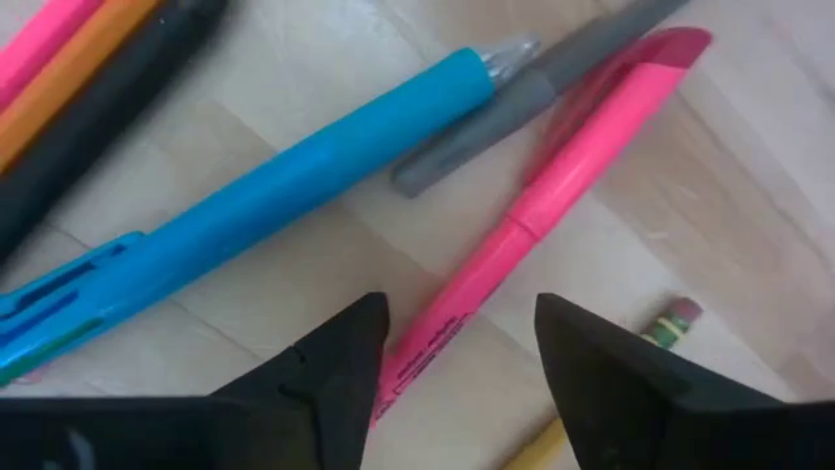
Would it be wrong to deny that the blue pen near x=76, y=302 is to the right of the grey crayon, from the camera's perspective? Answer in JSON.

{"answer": "no"}

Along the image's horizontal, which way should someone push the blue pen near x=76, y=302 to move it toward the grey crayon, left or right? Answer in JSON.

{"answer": "right"}

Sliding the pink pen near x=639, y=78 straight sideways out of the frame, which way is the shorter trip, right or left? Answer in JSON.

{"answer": "right"}

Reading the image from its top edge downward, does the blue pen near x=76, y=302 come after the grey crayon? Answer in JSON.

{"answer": "yes"}

